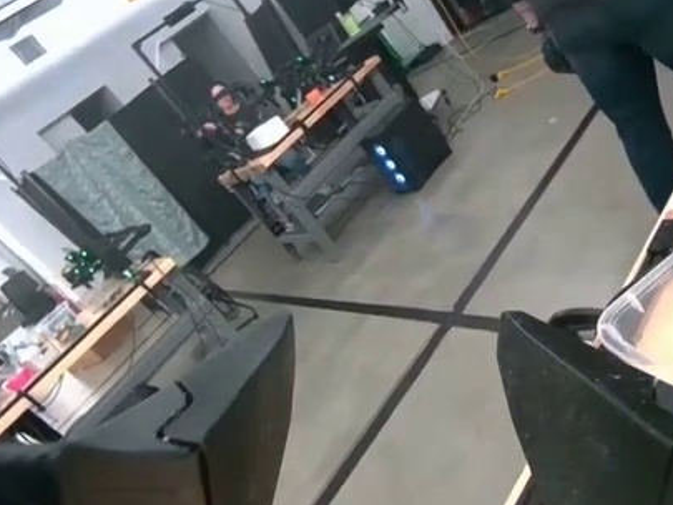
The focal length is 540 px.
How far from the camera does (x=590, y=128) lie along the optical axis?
299.5 centimetres

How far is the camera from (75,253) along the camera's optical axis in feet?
10.218

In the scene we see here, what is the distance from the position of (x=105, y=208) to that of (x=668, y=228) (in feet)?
15.818

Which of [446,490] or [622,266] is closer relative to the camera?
[446,490]

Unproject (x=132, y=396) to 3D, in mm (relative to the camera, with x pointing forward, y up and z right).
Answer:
(2708, -712, -1011)

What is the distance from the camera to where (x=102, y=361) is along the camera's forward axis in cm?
303.6

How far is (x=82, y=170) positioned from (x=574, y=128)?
396.9 cm

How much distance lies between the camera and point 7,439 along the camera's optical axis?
2.536 m

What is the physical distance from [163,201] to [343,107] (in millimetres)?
2092

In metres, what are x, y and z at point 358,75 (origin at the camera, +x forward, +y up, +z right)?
(3.688, 1.221, 0.152)

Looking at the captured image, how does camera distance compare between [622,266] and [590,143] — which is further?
[590,143]

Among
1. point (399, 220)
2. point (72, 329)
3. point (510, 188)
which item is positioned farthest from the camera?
point (399, 220)

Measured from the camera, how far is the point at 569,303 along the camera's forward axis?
6.681ft

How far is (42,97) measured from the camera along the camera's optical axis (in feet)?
13.887

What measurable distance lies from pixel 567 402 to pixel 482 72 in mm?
5452

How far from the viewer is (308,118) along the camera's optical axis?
3.547 meters

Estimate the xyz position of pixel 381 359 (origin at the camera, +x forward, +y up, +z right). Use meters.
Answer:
(2.523, -0.500, 0.212)

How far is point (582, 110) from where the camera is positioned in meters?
3.228

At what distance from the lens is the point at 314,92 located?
377.0 centimetres

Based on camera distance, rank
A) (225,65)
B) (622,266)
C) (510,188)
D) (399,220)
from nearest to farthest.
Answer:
1. (622,266)
2. (510,188)
3. (399,220)
4. (225,65)

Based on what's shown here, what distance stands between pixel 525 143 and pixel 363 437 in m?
2.161

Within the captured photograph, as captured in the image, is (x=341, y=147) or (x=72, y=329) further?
(x=341, y=147)

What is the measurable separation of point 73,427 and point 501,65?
4.431 m
